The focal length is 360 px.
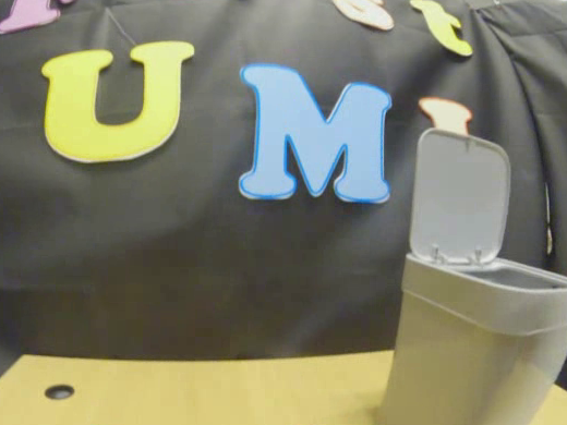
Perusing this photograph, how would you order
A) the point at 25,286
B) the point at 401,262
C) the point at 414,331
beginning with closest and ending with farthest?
the point at 414,331, the point at 25,286, the point at 401,262

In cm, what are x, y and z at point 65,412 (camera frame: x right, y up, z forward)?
(-31.6, -33.7, 36.7)

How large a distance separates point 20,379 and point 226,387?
0.391m

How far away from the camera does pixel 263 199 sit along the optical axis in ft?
2.273

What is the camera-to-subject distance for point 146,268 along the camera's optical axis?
24.76 inches

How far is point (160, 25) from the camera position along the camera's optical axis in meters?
0.654

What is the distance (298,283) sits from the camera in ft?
2.325

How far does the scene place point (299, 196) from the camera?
71.2 cm

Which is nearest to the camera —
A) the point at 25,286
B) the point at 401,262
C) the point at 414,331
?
the point at 414,331

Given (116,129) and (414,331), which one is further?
(116,129)

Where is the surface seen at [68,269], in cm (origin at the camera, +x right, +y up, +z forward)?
(-42.1, -11.7, 58.6)

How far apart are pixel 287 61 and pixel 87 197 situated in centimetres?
53.9

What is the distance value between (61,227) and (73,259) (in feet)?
0.262

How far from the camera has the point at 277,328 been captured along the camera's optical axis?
0.696 m

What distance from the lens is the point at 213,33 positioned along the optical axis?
0.684 m

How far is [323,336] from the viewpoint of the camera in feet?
2.380

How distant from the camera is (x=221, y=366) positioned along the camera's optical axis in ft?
2.002

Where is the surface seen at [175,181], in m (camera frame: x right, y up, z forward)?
(-0.204, 0.072, 0.650)

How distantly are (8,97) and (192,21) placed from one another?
0.452 meters

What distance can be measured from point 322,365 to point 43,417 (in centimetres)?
53.2

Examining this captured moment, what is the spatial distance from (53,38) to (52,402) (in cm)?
86.3

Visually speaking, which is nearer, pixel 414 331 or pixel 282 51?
pixel 414 331
